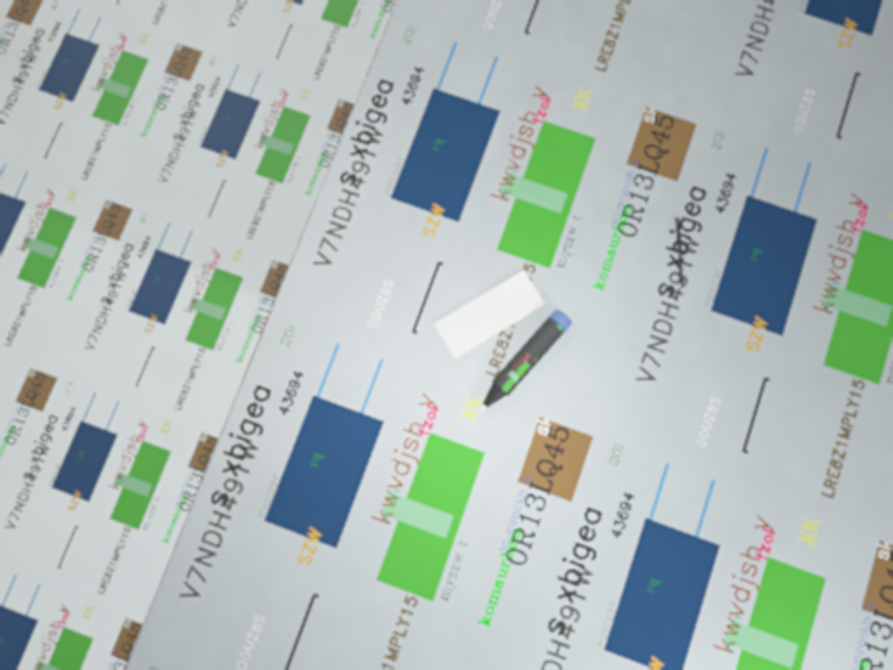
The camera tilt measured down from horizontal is 81 degrees.
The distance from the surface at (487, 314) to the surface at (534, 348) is 4 cm.
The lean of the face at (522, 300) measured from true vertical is 90 degrees.
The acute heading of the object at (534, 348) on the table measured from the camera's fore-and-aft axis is 42 degrees.
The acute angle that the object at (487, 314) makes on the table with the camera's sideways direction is 31 degrees.
